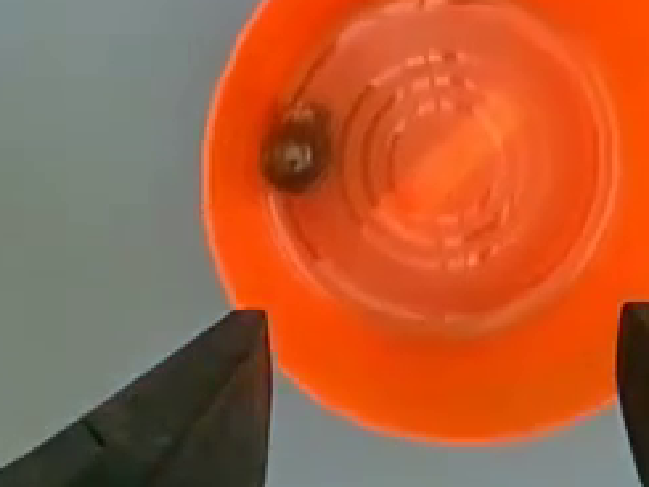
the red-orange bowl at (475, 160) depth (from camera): 223 millimetres
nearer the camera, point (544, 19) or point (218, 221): point (218, 221)
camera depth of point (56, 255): 223 millimetres
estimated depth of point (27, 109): 217 millimetres
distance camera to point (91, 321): 226 millimetres
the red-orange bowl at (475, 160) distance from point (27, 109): 114 millimetres
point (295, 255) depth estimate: 220 millimetres
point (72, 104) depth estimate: 217 millimetres
